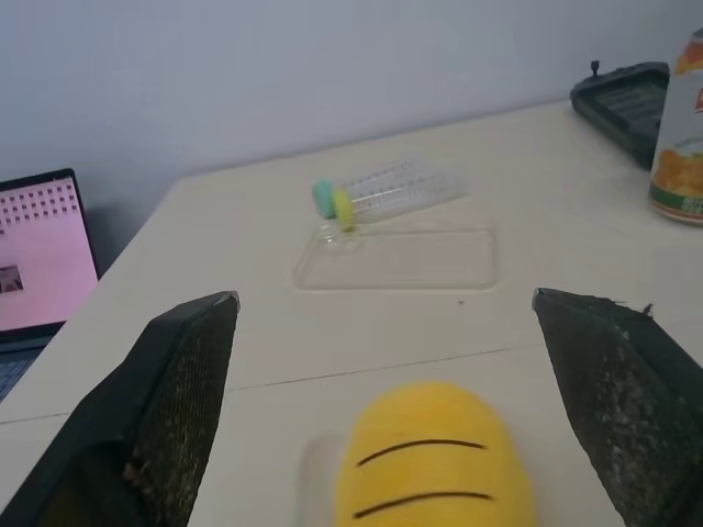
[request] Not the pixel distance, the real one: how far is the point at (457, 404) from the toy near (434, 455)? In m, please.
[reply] About 0.025 m, straight-line.
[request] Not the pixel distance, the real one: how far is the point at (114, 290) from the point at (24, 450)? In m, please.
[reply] About 0.173 m, straight-line.
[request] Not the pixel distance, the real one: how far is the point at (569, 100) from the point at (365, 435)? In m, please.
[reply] About 0.554 m, straight-line.
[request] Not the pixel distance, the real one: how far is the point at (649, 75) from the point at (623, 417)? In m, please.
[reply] About 0.552 m, straight-line.
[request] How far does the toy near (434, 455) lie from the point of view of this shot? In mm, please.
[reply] The camera is 156 mm from the toy near (434, 455).
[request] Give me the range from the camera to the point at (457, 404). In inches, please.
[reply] 6.8 in, roughly.
